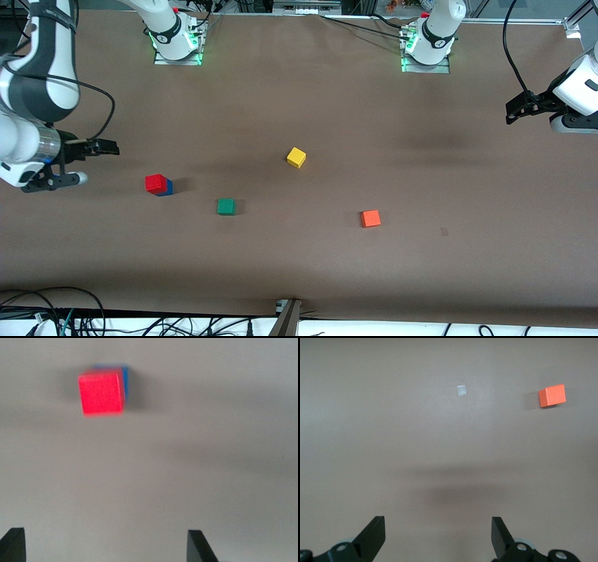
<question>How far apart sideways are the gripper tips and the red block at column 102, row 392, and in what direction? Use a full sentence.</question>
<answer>The horizontal offset in the image from the tool tip to the red block at column 102, row 392 is 2 centimeters to the left.</answer>
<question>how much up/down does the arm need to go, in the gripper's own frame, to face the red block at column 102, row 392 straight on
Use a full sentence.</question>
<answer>The vertical component of the red block at column 102, row 392's offset from the gripper axis, in the wrist image, is 9 centimeters up.</answer>
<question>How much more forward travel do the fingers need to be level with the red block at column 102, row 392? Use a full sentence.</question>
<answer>Moving straight along its axis, the tool tip reaches the level of the red block at column 102, row 392 after 19 centimeters.</answer>
